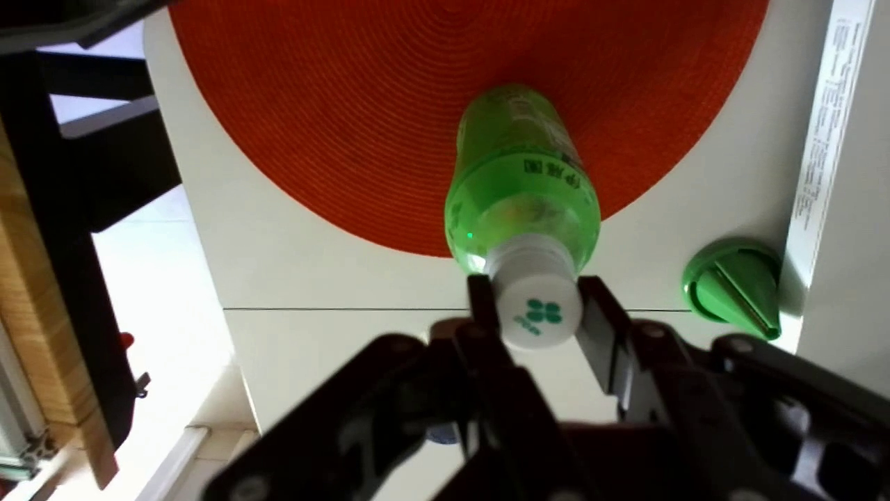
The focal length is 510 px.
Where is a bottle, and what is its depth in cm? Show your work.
Pixel: (520, 202)
Edge pixels: (450, 249), (592, 187)
Span in pixels = sqrt((592 - 450)^2 + (249 - 187)^2) = 155 px
Actual span ≈ 6.5 cm
Depth = focal length * actual span / span in pixels = 510 * 6.5 / 155 = 21.4 cm
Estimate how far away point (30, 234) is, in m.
0.438
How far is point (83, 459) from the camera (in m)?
0.543
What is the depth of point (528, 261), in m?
0.170
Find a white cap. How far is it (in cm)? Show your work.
Pixel: (530, 266)
Edge pixels: (520, 234), (549, 346)
Span in pixels = sqrt((549 - 520)^2 + (346 - 234)^2) = 116 px
Actual span ≈ 4.1 cm
Depth = focal length * actual span / span in pixels = 510 * 4.1 / 116 = 18.0 cm
